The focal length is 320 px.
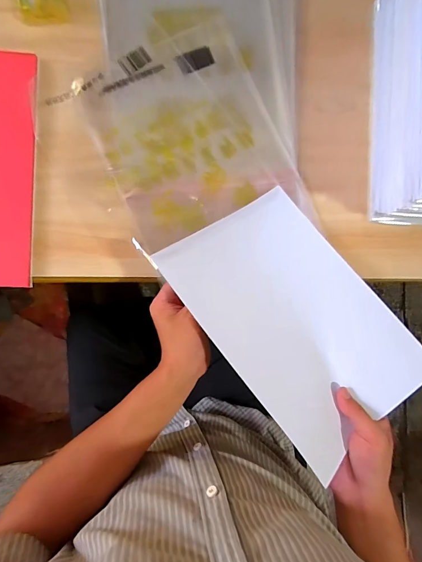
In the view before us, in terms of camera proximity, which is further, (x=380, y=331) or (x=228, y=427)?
(x=228, y=427)

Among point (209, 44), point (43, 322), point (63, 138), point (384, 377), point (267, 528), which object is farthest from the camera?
point (43, 322)

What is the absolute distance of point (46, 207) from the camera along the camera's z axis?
41.3 centimetres

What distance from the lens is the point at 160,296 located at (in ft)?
1.195

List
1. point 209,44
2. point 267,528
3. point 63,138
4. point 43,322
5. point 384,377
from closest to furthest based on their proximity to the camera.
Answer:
point 267,528 → point 384,377 → point 63,138 → point 209,44 → point 43,322

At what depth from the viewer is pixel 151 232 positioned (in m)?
0.424

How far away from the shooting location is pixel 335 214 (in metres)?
0.460

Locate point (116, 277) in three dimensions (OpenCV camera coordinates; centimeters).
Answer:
(-12.4, -0.1, 41.5)

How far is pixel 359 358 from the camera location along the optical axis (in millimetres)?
375

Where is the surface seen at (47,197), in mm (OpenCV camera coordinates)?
(-210, -101, 415)

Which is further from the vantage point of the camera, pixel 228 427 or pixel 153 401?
pixel 228 427

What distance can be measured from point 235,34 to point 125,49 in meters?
0.147

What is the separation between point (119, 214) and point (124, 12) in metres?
0.263

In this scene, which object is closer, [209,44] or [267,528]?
[267,528]

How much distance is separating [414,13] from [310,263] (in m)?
0.290

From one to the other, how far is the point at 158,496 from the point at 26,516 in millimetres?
124

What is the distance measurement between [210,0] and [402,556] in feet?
2.333

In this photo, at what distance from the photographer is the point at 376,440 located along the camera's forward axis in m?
0.323

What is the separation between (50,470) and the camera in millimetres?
294

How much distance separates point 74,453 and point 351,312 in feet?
1.155

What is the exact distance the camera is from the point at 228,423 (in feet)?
1.490

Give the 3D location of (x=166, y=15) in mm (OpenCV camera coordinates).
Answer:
(-61, -337, 468)

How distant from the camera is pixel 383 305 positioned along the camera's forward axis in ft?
1.281
